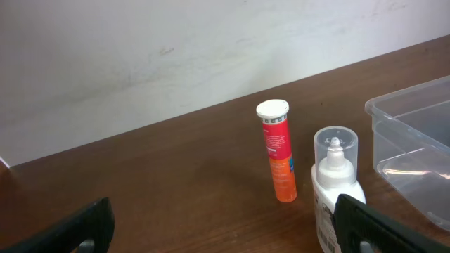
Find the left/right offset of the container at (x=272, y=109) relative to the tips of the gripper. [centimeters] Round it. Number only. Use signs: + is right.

5

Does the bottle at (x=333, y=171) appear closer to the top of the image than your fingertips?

Yes.

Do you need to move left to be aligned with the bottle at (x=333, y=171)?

No.

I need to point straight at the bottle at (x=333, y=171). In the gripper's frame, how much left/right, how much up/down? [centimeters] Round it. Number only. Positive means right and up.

9, -4

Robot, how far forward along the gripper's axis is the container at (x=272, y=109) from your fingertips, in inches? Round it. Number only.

6

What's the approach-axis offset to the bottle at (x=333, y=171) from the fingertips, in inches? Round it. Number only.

3

